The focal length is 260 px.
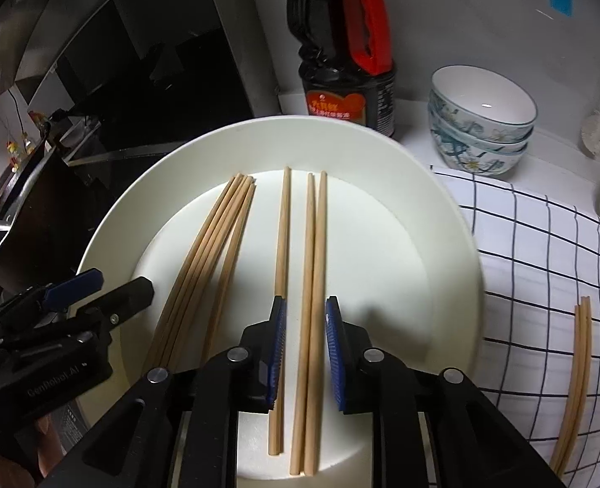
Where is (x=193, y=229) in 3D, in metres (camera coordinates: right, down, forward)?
(-0.103, -0.014, 0.236)

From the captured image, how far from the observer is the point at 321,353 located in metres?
0.153

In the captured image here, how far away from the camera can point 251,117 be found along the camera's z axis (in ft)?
0.992

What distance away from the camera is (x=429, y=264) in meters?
0.162

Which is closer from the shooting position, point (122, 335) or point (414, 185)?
point (414, 185)

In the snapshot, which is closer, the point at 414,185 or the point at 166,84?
the point at 414,185

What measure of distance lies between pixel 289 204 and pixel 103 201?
11.48 inches

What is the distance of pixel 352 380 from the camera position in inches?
2.67

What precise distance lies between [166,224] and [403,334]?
0.243m

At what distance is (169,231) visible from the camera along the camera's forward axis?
241mm

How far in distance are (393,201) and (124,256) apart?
252mm

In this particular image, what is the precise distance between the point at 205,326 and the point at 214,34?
295 mm

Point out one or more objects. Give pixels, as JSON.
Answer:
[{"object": "checked cloth", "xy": [556, 262]}]

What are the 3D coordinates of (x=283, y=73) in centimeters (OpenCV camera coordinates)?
(-2.5, -24.6, 31.6)

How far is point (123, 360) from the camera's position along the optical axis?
0.174m

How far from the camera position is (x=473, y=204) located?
0.205m

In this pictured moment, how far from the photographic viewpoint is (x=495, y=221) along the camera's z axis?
19.4cm
